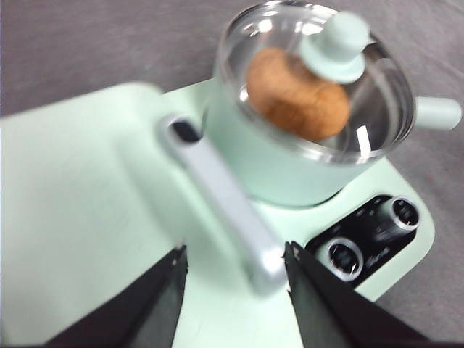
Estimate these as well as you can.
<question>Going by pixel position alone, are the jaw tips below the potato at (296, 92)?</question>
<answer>yes</answer>
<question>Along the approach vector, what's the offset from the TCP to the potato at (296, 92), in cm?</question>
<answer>~15.6 cm</answer>
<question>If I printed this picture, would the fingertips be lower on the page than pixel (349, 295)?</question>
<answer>no</answer>
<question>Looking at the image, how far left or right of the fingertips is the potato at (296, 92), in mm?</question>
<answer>44 mm right</answer>
